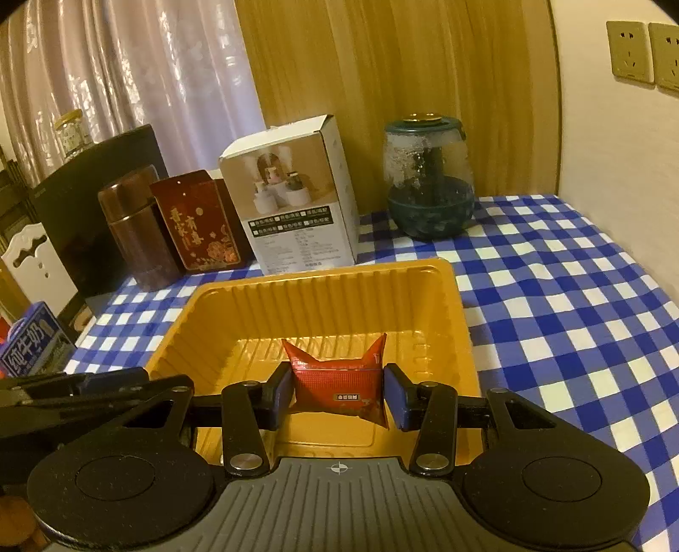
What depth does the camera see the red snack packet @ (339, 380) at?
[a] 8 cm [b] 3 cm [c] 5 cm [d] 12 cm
d
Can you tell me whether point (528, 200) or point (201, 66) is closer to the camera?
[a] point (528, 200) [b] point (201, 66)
a
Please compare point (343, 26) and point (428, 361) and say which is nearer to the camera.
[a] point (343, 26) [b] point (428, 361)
b
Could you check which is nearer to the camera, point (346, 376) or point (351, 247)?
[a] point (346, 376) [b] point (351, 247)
a
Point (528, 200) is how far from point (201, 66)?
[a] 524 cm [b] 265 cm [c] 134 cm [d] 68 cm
c
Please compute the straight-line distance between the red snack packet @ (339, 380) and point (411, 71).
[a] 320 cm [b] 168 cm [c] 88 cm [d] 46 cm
d
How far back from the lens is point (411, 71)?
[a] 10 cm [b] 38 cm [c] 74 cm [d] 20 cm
b
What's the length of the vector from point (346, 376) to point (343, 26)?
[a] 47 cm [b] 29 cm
a
